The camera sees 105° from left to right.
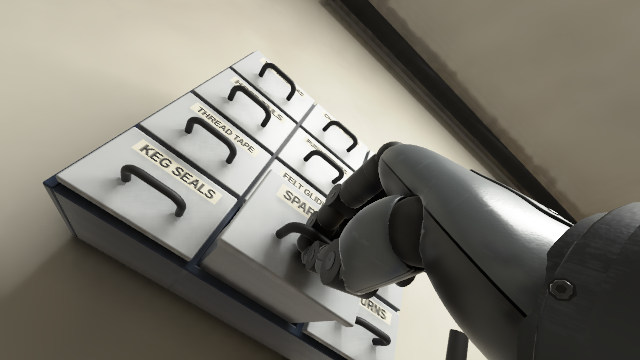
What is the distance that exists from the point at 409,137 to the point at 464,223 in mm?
875

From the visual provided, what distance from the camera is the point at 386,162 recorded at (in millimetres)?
116

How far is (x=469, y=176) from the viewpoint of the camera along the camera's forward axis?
0.266ft

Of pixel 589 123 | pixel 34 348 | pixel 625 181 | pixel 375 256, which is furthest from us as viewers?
pixel 625 181

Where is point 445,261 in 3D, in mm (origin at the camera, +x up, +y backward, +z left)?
(-21, -64, -32)

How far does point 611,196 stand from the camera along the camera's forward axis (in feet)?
3.874

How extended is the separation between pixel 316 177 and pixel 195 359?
26.4 centimetres

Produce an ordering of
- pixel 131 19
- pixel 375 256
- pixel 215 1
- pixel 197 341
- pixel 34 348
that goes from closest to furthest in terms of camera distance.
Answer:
pixel 375 256 → pixel 34 348 → pixel 197 341 → pixel 131 19 → pixel 215 1

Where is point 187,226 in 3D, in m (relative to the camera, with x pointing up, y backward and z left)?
(-0.041, -0.219, 0.116)

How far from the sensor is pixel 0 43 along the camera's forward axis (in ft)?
1.081

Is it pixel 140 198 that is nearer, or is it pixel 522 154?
pixel 140 198

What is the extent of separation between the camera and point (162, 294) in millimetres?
308

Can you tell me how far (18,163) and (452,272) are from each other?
0.445 meters

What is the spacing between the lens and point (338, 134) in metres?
0.400

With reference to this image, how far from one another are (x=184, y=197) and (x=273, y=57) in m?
0.534

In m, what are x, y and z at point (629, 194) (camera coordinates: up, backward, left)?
(-0.067, -1.147, -1.424)

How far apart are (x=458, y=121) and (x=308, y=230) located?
1151 millimetres

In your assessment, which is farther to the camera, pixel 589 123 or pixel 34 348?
pixel 589 123

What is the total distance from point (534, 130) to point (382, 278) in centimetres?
139.6

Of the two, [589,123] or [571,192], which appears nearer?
[589,123]

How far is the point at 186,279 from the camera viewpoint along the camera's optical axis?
0.775 feet

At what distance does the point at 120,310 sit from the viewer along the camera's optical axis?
28.1 centimetres

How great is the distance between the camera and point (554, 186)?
1.243m
